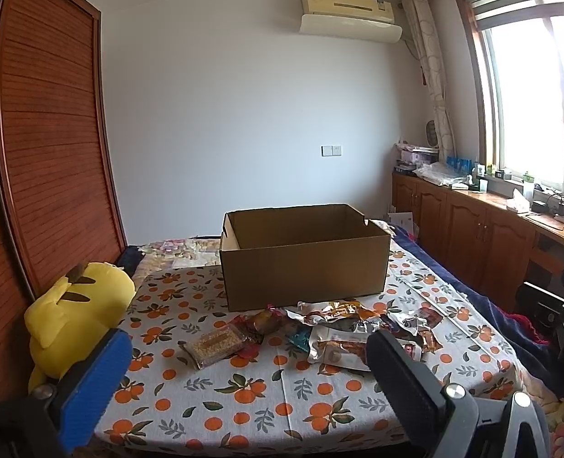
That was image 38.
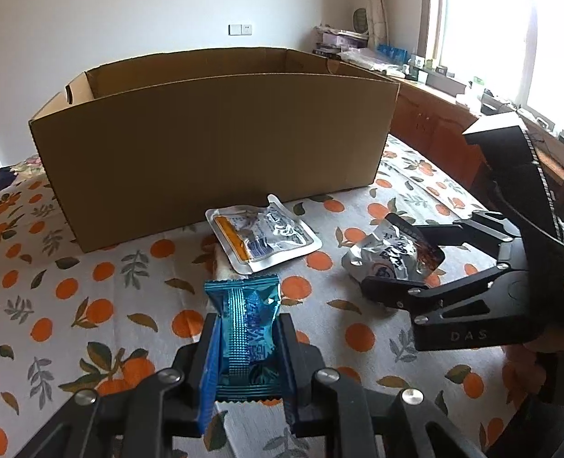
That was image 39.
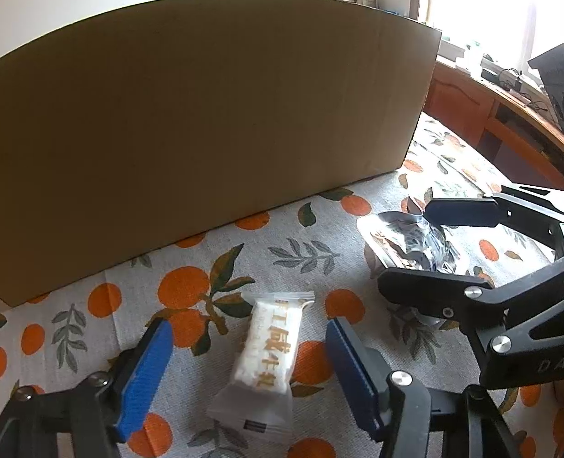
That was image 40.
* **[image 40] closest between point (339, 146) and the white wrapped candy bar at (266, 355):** white wrapped candy bar at (266, 355)
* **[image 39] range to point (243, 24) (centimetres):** 161
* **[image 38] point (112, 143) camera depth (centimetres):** 196
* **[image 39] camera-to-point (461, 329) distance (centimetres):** 11
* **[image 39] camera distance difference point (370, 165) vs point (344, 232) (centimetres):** 4
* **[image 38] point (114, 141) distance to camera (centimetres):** 195
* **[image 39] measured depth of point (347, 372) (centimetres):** 15
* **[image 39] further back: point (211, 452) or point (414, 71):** point (414, 71)
